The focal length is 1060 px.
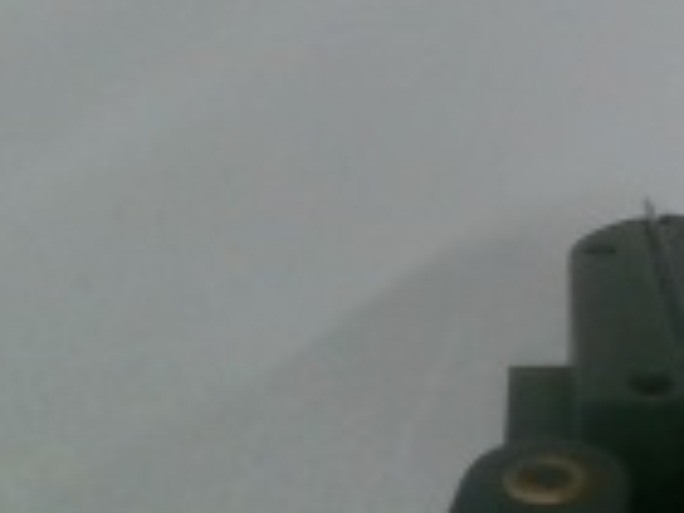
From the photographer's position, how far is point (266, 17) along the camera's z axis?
0.139m

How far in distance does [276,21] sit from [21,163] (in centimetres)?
3.5

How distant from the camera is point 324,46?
13.6cm

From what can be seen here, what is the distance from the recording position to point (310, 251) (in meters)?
0.126

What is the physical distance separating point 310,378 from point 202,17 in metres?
0.051

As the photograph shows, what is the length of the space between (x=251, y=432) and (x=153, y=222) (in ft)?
0.093

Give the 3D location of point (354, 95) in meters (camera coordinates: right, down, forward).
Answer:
(0.002, -0.020, 0.133)

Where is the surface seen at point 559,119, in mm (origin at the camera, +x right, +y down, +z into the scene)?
(27, -17, 126)

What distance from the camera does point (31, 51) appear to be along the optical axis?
5.57 inches

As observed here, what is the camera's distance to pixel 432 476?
0.332ft

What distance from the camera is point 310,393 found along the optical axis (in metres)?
0.119

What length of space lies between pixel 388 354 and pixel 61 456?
3.6cm

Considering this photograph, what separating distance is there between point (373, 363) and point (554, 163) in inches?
1.26

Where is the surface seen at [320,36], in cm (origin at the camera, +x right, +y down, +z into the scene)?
(-0.2, -2.8, 13.7)

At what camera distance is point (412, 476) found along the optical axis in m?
0.104

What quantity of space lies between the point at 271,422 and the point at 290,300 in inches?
0.56

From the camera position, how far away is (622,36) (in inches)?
5.08

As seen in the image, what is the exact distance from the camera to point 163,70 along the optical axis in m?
0.138
